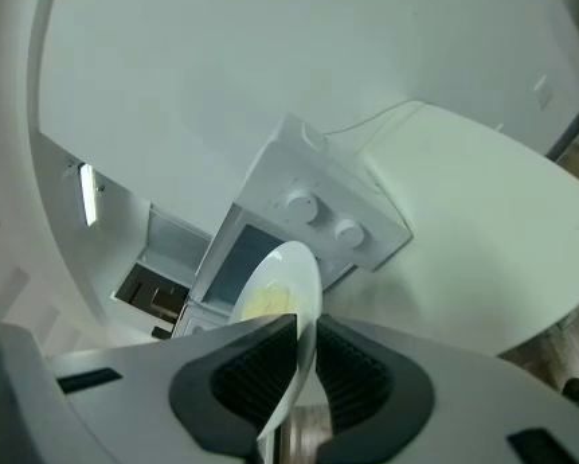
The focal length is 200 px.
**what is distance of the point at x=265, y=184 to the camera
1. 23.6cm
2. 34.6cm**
1. 23.6cm

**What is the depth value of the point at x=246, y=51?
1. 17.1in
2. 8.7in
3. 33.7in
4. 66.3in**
1. 17.1in

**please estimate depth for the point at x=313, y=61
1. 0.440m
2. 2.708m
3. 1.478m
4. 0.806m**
1. 0.440m

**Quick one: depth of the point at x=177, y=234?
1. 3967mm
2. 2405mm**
1. 3967mm

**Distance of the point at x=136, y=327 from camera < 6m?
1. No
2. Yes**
2. Yes

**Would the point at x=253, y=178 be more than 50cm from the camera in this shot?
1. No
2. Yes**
1. No

